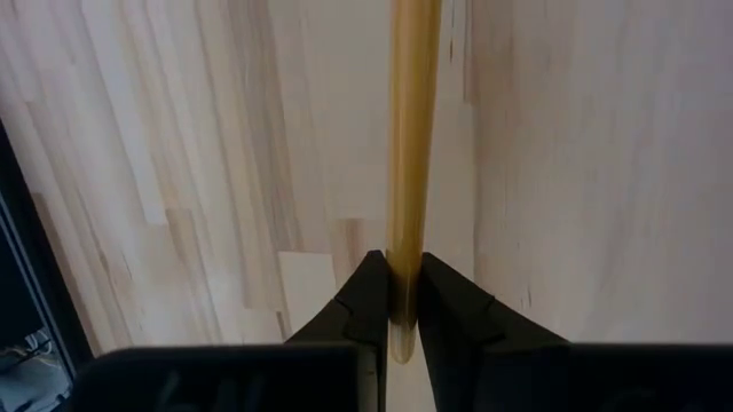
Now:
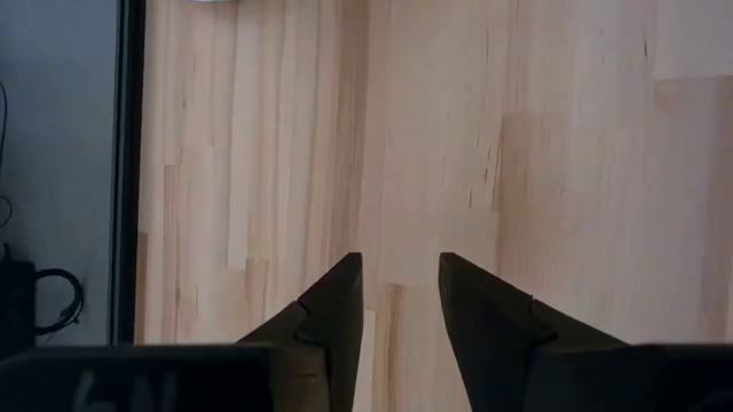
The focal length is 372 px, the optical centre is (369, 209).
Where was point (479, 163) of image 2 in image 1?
[439, 32]
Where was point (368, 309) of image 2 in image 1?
[322, 252]
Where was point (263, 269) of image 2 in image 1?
[189, 220]
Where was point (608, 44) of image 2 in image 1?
out of view
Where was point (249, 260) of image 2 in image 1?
[168, 211]
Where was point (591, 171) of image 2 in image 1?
[610, 19]
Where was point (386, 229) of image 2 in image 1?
[325, 149]
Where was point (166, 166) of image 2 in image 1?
[29, 104]
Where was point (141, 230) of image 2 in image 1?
[33, 192]
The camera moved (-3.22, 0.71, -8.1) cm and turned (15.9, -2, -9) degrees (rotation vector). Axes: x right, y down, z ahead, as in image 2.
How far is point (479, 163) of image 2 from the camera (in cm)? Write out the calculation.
Match in image 1: (439, 32)
Lens distortion: small
Without the rotation = (439, 32) rotated by (-15.9, 2, 9) degrees = (464, 158)
Parallax in x = 464 - 479 = -15 px
Pixels from centre = 464 - 369 = 95 px
Depth = (focal length · move right - pixels from centre · move ahead) / parallax = (372 · (-3.22) - 95 · (-8.1)) / (-15) = (-1197.84 - (-769.5)) / (-15) = -428.34 / (-15) = 28.6 cm
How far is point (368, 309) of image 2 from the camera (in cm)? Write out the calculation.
Match in image 1: (322, 252)
Lens distortion: small
Without the rotation = (322, 252) rotated by (-15.9, 2, 9) degrees = (317, 354)
Parallax in x = 317 - 368 = -51 px
Pixels from centre = 317 - 369 = -52 px
Depth = (focal length · move right - pixels from centre · move ahead) / parallax = (372 · (-3.22) - (-52) · (-8.1)) / (-51) = (-1197.84 - 421.2) / (-51) = -1619.04 / (-51) = 31.7 cm
